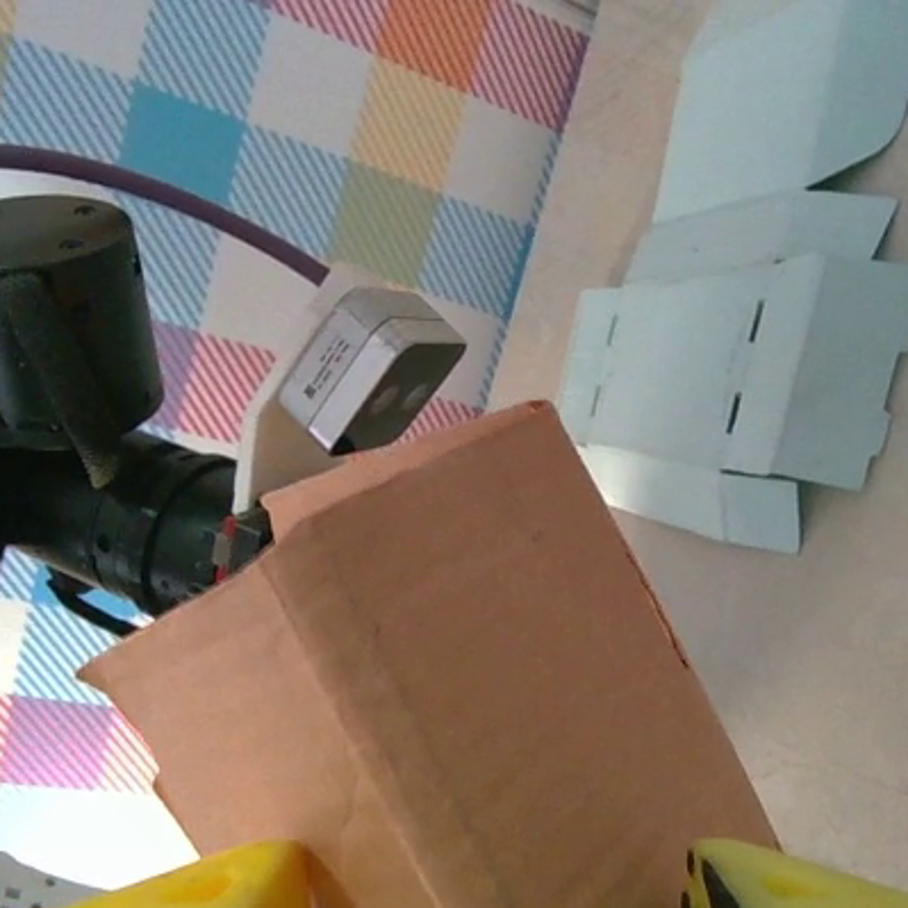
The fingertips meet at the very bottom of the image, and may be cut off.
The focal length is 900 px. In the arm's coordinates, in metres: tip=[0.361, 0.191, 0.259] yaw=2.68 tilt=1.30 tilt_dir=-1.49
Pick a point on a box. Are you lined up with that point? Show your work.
Box: pixel (440, 692)
Going straight down, the gripper lands at: (545, 890)
Gap right in the picture ≈ 0.013 m, ignoring height (the point only appears left of the landing spot because of the viewpoint)
Gap up in the picture ≈ 0.015 m
Picture right, in the arm's axes = (cos(yaw), sin(yaw)) = (cos(2.68), sin(2.68)) = (-0.895, 0.445)
Picture up, in the arm's axes = (-sin(yaw), cos(yaw)) = (-0.445, -0.895)
Move = gap right * picture right + gap up * picture up = 0.013 * (-0.895, 0.445) + 0.015 * (-0.445, -0.895) = (-0.018, -0.008) m
New position = tip + move = (0.361, 0.191) + (-0.018, -0.008) = (0.343, 0.183) m
Distance to move = sqrt((-0.018)^2 + (-0.008)^2) = 0.01970 m
Lined up (within 0.02 m)? 0.01970 < 0.02, so yes
